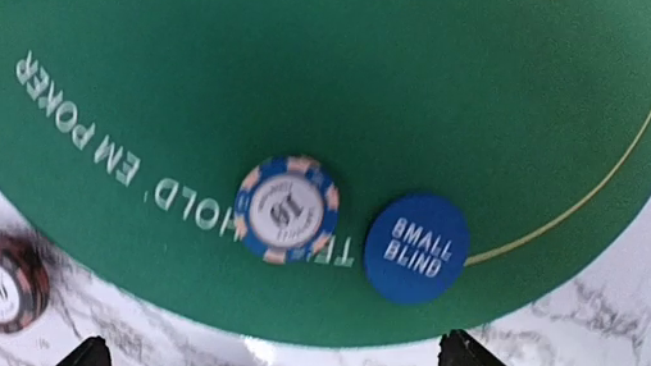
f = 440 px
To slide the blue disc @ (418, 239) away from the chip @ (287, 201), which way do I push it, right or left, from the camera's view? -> right
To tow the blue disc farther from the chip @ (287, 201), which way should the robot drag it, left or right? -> right
